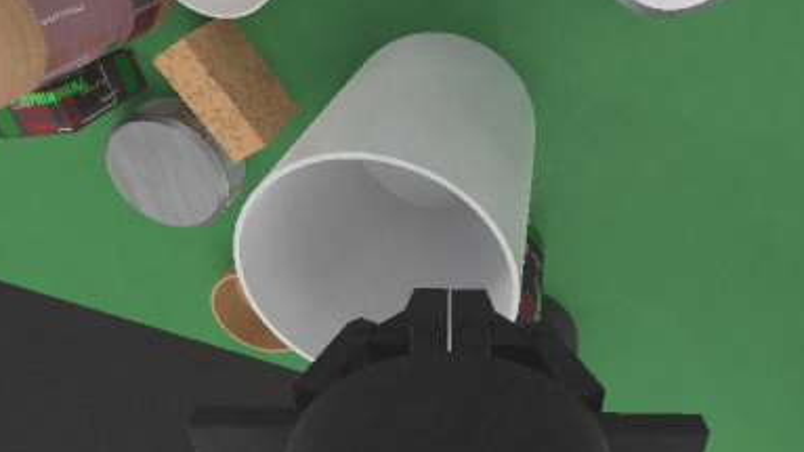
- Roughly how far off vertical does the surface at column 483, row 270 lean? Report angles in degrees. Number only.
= 0
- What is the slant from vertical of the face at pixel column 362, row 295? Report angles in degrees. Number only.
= 0
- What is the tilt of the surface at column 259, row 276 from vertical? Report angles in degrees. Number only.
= 0
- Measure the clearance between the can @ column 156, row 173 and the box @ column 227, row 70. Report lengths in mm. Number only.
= 24
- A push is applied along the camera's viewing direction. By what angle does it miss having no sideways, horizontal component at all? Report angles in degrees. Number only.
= 36
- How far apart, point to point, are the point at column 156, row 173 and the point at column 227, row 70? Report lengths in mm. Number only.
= 98
